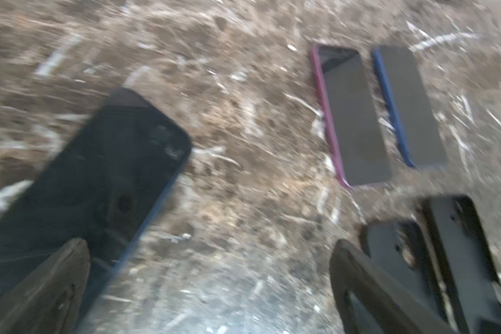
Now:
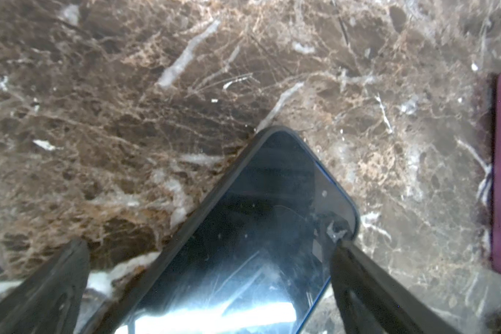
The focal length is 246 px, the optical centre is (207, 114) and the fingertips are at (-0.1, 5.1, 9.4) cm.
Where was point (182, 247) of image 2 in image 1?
[52, 165]
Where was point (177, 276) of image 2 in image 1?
[49, 185]
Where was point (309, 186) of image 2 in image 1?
[149, 123]
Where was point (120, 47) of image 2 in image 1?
[8, 54]
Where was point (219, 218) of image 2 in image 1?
[80, 146]
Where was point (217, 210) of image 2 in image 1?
[80, 141]
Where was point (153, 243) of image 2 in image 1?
[34, 172]
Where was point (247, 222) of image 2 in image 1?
[102, 148]
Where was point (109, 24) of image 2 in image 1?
[1, 42]
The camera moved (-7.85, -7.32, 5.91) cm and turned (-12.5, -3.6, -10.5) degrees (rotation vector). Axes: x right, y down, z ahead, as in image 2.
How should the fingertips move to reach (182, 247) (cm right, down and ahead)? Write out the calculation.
In image 1: (52, 165)
Lens distortion: small
Corrected for the turn = (52, 165) rotated by (12.5, 3.6, 10.5) degrees = (72, 84)
Parallax in y = 84 - 247 = -163 px
Pixels from centre = 84 - 114 = -30 px
Depth = (focal length * move down - pixels from centre * move ahead) / parallax = (246 * (-7.32) - (-30) * 5.91) / (-163) = (-1800.72 - (-177.3)) / (-163) = -1623.42 / (-163) = 10.0 cm
Right of the camera ≈ -1.0 cm
Down from the camera ≈ 5.0 cm
From the fingertips = (right, down, depth) - fingertips = (-1.0, 5.0, 10.0) - (-0.1, 5.1, 9.4) = (-0.9, -0.1, 0.6) cm
Would the fingertips close on that exact spot? maybe
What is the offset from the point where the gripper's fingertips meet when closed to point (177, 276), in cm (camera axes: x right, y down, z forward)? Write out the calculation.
In image 1: (49, 185)
Lens distortion: small
Corrected for the turn = (49, 185) rotated by (12.5, 3.6, 10.5) degrees = (69, 102)
Parallax in y = 102 - 276 = -174 px
Pixels from centre = 102 - 114 = -12 px
Depth = (focal length * move down - pixels from centre * move ahead) / parallax = (246 * (-7.32) - (-12) * 5.91) / (-174) = (-1800.72 - (-70.92)) / (-174) = -1729.8 / (-174) = 9.9 cm
Right of the camera ≈ -1.2 cm
Down from the camera ≈ 6.1 cm
From the fingertips = (right, down, depth) - fingertips = (-1.2, 6.1, 9.9) - (-0.1, 5.1, 9.4) = (-1.1, 1.0, 0.5) cm
Would the fingertips close on that exact spot? maybe
